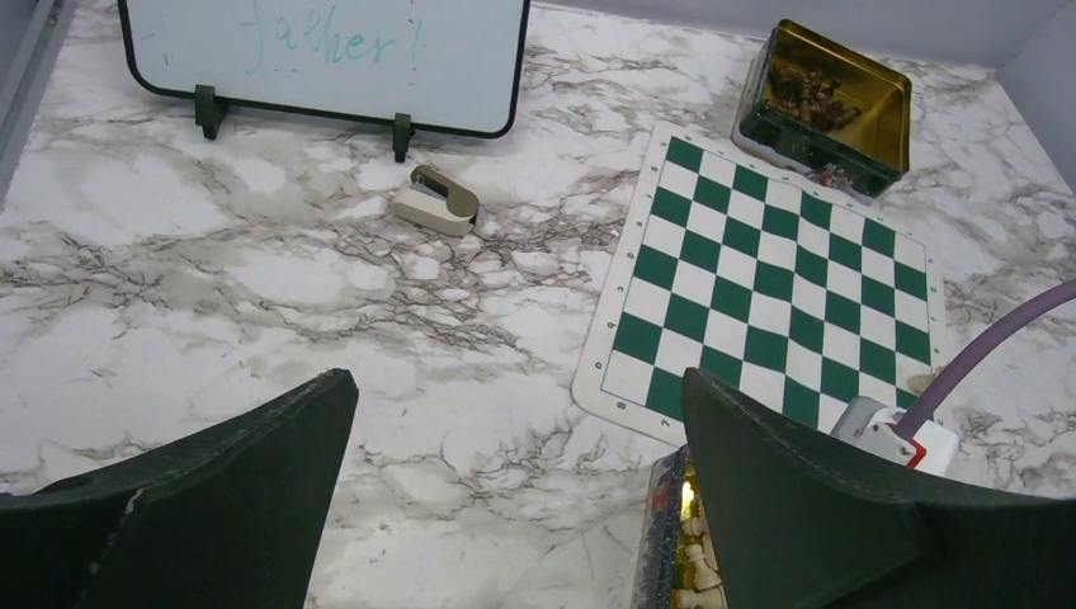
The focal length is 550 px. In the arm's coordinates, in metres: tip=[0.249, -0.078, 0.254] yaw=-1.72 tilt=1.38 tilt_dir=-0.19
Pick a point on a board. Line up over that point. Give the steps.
Board: at (360, 60)
Going straight down, the gripper lands at: (448, 517)
Error right in the picture ≈ -0.101 m
Error up in the picture ≈ 0.331 m
Picture right, in the arm's axes = (cos(yaw), sin(yaw)) = (cos(-1.72), sin(-1.72)) = (-0.149, -0.989)
Picture up, in the arm's axes = (-sin(yaw), cos(yaw)) = (0.989, -0.149)
Move = error right × picture right + error up × picture up = -0.101 × (-0.149, -0.989) + 0.331 × (0.989, -0.149) = (0.342, 0.051) m
New position = tip + move = (0.249, -0.078) + (0.342, 0.051) = (0.591, -0.027) m
Distance to move = √(0.342² + 0.051²) = 0.346 m
Lined up before the move (within 0.02 m)? 0.346 ≥ 0.02, so no
